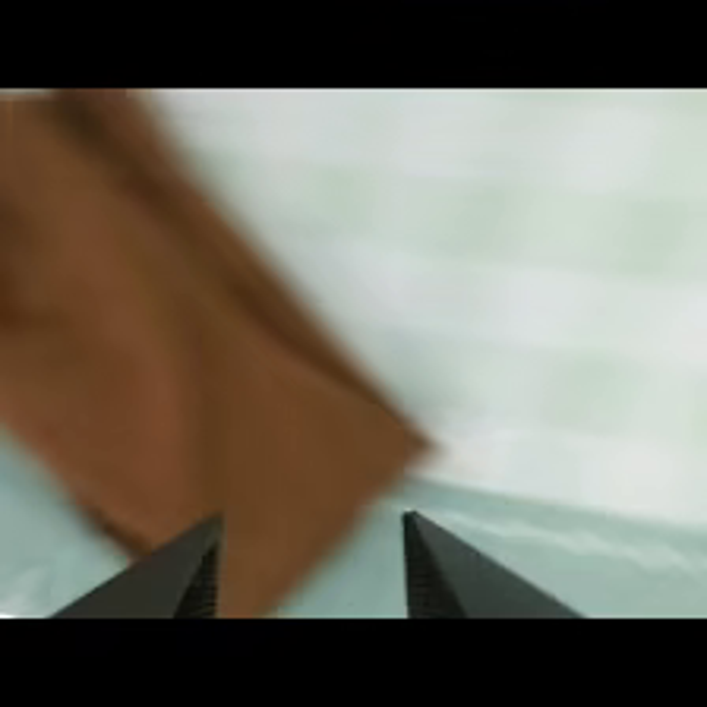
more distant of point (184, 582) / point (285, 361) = Point (285, 361)
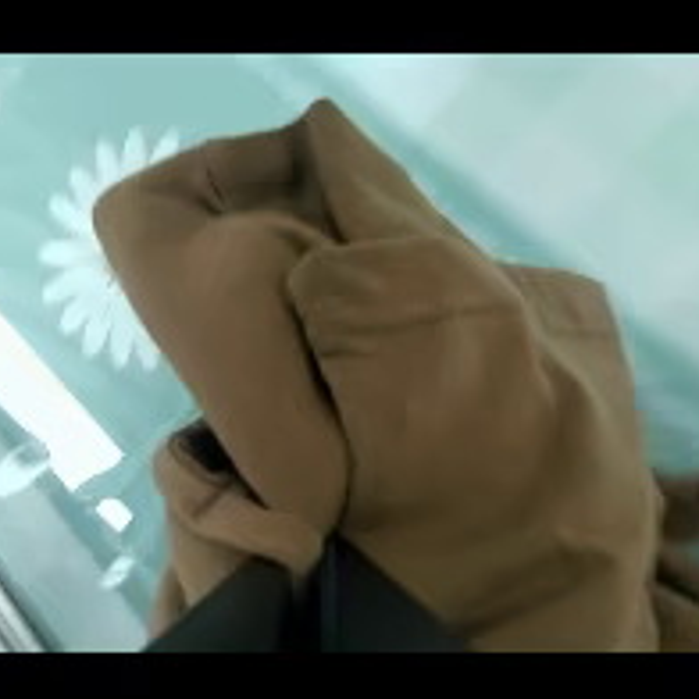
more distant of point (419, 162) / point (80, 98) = Point (80, 98)
